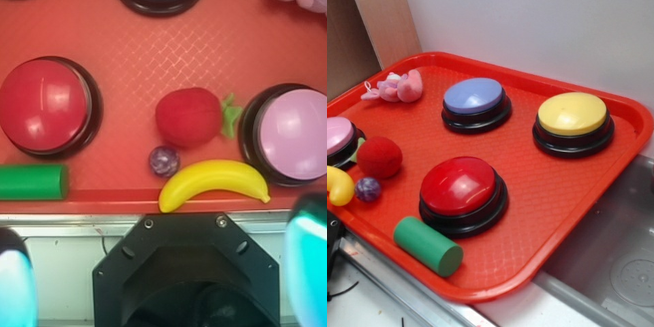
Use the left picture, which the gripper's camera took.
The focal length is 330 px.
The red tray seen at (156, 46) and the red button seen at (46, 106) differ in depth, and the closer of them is the red button.
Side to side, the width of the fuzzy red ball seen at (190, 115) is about five centimetres.
